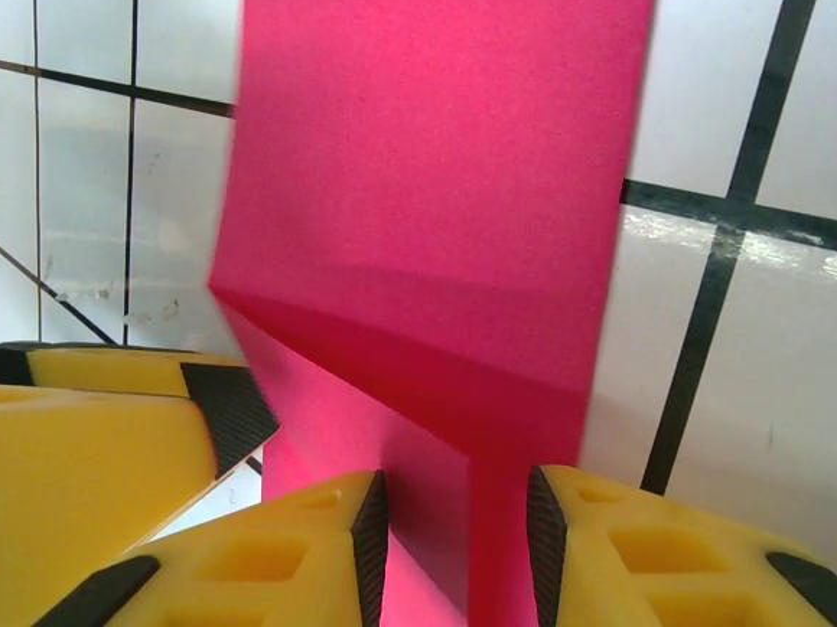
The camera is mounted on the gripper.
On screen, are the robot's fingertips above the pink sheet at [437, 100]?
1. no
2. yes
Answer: 1
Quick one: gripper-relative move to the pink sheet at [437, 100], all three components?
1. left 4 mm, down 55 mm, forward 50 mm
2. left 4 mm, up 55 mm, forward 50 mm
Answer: 2
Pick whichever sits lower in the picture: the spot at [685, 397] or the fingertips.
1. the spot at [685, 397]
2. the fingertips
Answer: 2
